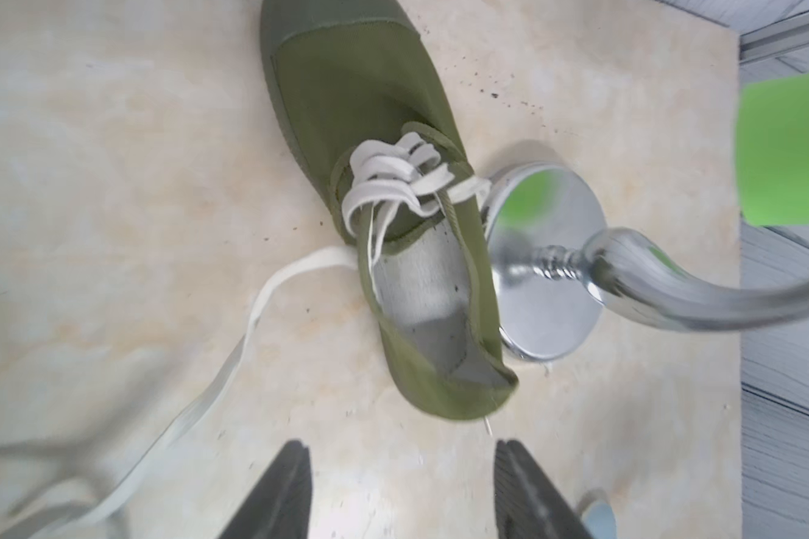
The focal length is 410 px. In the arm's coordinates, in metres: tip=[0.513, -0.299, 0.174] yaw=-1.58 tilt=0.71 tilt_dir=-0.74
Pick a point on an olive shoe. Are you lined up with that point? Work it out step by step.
Olive shoe: at (363, 101)
Going straight down, the gripper lands at: (253, 329)
Offset right in the image ≈ 0.043 m
Offset up in the image ≈ 0.112 m
Image right, in the arm's axes = (cos(yaw), sin(yaw)) = (cos(-1.58), sin(-1.58)) = (-0.009, -1.000)
Image up, in the arm's axes = (-sin(yaw), cos(yaw)) = (1.000, -0.009)
Move = offset right × image right + offset up × image up = 0.043 × (-0.009, -1.000) + 0.112 × (1.000, -0.009) = (0.112, -0.044) m
Target = tip + move = (0.513, -0.299) + (0.112, -0.044) = (0.625, -0.343) m
Length of the move = √(0.112² + (-0.044)²) = 0.120 m
Lined up (within 0.02 m)? 0.120 ≥ 0.02, so no
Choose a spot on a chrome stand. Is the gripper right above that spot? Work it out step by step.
Chrome stand: at (546, 304)
Going straight down, the gripper lands at: (253, 329)
Offset right in the image ≈ 0.201 m
Offset up in the image ≈ 0.001 m
Image right, in the arm's axes = (cos(yaw), sin(yaw)) = (cos(-1.58), sin(-1.58)) = (-0.009, -1.000)
Image up, in the arm's axes = (-sin(yaw), cos(yaw)) = (1.000, -0.009)
Move = offset right × image right + offset up × image up = 0.201 × (-0.009, -1.000) + 0.001 × (1.000, -0.009) = (-0.001, -0.201) m
Target = tip + move = (0.513, -0.299) + (-0.001, -0.201) = (0.512, -0.500) m
Length of the move = √((-0.001)² + (-0.201)²) = 0.201 m
Lined up (within 0.02 m)? 0.201 ≥ 0.02, so no
